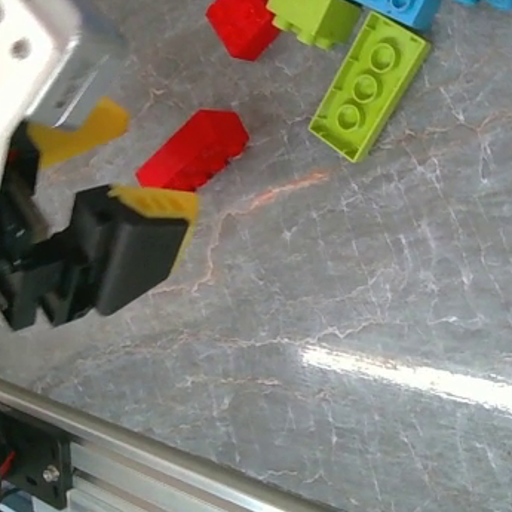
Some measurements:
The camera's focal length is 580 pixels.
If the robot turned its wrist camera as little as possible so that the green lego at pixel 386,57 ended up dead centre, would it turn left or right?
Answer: right
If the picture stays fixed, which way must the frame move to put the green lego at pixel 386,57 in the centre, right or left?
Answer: right
